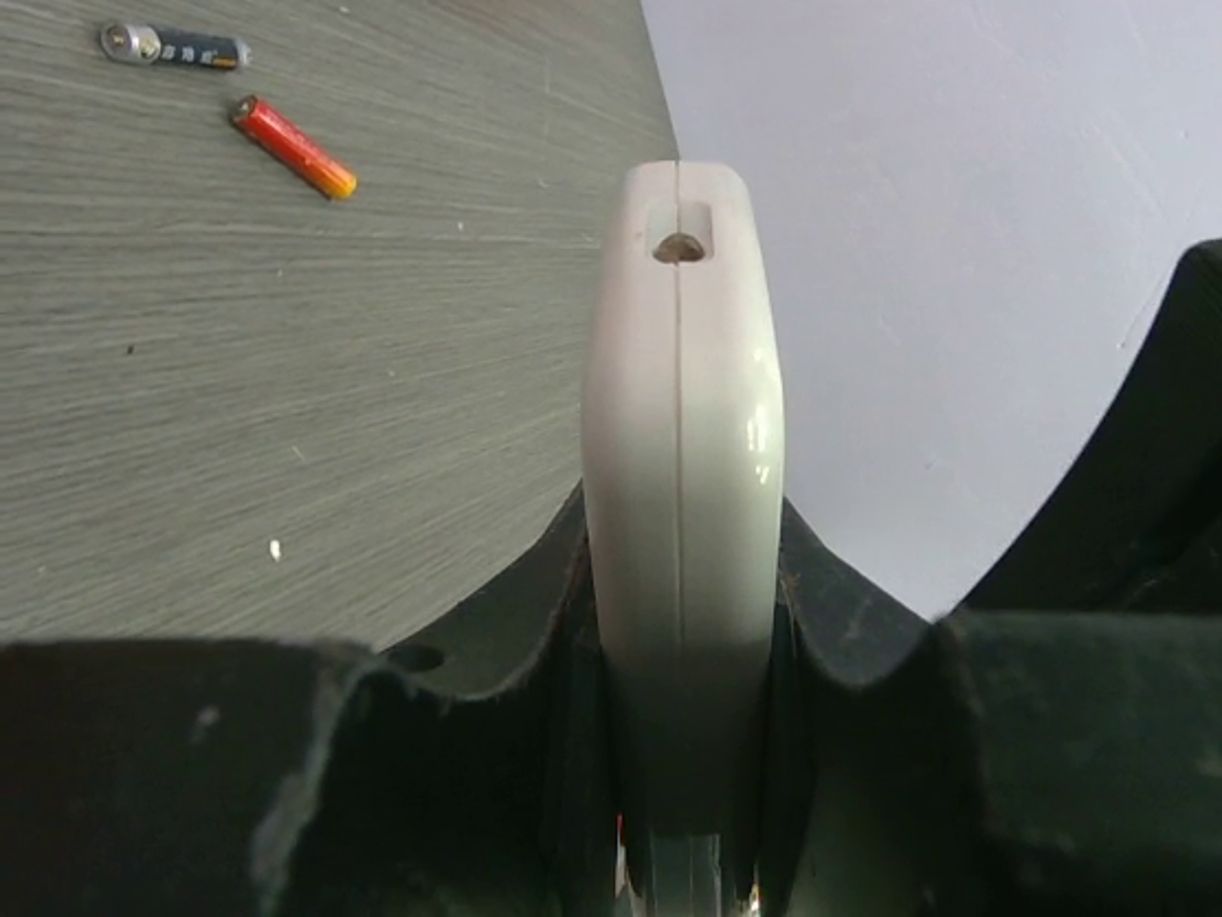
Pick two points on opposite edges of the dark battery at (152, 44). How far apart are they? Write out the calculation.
Physical span ~ 4.1 cm
Opposite edges: (99, 40), (250, 53)
Span in pixels = sqrt((250 - 99)**2 + (53 - 40)**2) = 152 px
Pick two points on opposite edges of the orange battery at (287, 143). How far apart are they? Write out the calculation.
Physical span ~ 4.2 cm
Opposite edges: (237, 104), (350, 192)
Span in pixels = sqrt((350 - 237)**2 + (192 - 104)**2) = 143 px
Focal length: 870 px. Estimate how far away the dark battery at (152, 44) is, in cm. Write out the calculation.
Distance = focal length * physical span / span in pixels = 870 * 4.1 / 152 = 23.5 cm
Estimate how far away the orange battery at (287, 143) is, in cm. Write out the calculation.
Distance = focal length * physical span / span in pixels = 870 * 4.2 / 143 = 25.6 cm
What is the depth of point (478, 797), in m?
0.048
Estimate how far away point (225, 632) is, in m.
0.214
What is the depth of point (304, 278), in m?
0.269
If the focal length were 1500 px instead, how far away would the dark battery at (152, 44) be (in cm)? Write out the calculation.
Distance = focal length * physical span / span in pixels = 1500 * 4.1 / 152 = 40.5 cm
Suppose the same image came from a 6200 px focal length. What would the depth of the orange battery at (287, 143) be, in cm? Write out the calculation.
Distance = focal length * physical span / span in pixels = 6200 * 4.2 / 143 = 182.1 cm
